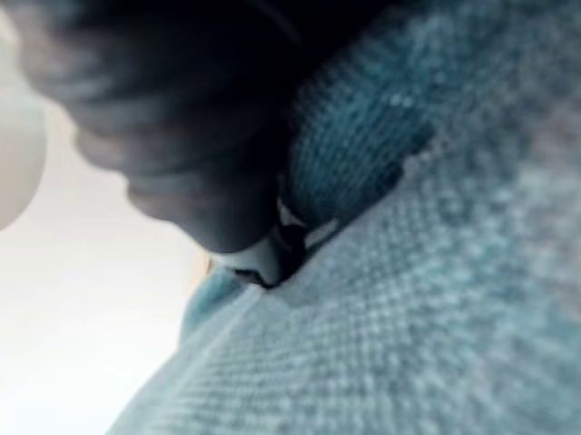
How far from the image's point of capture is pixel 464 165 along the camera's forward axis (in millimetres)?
61

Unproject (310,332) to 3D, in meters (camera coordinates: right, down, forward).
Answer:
(0.008, 0.029, 0.076)

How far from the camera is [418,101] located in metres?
0.070

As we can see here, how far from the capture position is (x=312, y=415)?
0.061 m

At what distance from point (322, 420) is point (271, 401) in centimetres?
1.7

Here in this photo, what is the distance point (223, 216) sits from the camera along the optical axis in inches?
2.72

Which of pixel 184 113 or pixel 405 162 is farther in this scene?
pixel 405 162

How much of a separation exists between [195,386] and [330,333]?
63 millimetres

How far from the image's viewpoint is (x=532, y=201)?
4.8 centimetres

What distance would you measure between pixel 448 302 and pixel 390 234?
2.1 centimetres

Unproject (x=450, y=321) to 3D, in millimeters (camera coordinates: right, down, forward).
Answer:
(33, 18, 53)

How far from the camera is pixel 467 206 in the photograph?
58mm

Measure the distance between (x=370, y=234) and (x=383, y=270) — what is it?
1.1cm

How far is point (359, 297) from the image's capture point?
0.229 feet

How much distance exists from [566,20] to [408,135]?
0.035m

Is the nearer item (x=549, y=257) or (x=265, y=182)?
(x=549, y=257)

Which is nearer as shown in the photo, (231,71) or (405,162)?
(231,71)

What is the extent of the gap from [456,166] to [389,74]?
0.093 feet

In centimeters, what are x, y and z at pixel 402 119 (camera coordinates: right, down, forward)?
(3.2, -2.9, 7.2)

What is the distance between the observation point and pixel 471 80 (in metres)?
0.064

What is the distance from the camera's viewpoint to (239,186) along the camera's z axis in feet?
0.214
